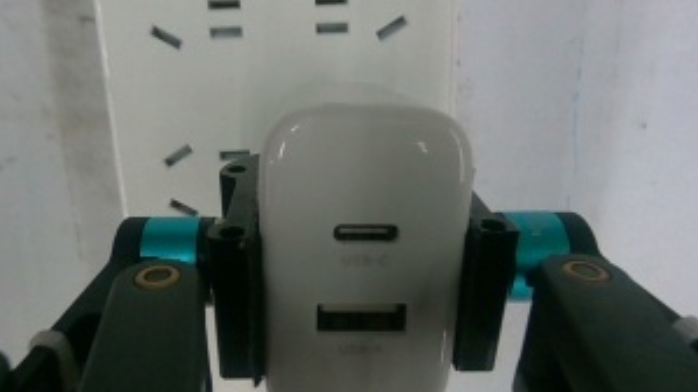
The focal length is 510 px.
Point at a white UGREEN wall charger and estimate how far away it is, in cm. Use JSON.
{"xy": [365, 162], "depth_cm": 7.3}
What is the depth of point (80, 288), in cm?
16.9
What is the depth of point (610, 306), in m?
0.062
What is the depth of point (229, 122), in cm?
12.6
